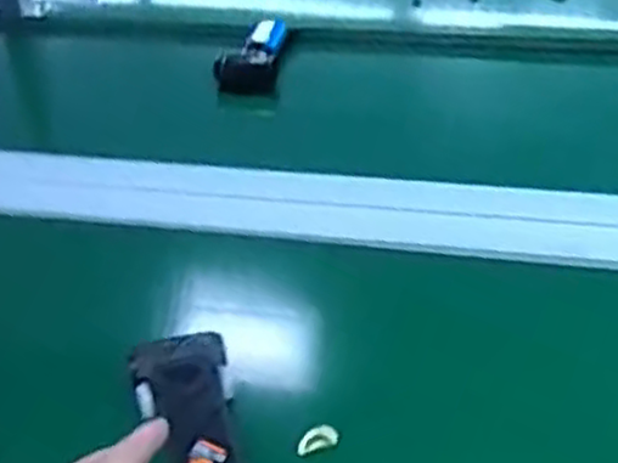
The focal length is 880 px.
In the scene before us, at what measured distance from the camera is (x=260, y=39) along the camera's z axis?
1.10 metres

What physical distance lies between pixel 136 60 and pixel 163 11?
0.10 metres

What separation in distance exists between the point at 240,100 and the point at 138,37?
43.3 cm

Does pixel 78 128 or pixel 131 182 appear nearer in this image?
pixel 131 182

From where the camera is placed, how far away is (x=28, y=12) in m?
1.24

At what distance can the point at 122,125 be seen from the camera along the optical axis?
1.64m

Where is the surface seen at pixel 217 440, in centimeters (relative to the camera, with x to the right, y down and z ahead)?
(-6.3, 14.3, 58.9)

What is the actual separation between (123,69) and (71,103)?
104 mm

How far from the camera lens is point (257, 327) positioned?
45.13 inches

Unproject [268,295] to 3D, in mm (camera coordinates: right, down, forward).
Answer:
(-55, 87, 1177)

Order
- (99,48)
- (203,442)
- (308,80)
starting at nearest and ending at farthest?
(203,442) < (308,80) < (99,48)

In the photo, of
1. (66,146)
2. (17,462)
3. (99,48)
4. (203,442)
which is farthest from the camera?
(66,146)

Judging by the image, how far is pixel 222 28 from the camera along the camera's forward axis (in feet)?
5.26

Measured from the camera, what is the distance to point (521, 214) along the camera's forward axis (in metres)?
1.06

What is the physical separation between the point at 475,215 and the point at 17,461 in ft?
1.98

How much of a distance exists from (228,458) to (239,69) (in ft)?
1.92

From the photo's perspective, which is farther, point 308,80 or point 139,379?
point 308,80

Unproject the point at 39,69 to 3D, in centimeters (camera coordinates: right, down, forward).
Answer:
(-40.4, -23.8, 135.9)

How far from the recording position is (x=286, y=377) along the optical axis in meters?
1.19

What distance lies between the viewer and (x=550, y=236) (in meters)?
1.03

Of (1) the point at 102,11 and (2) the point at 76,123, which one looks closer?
(1) the point at 102,11

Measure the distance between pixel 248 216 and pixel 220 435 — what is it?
55.7cm

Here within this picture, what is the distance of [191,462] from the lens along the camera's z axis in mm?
564
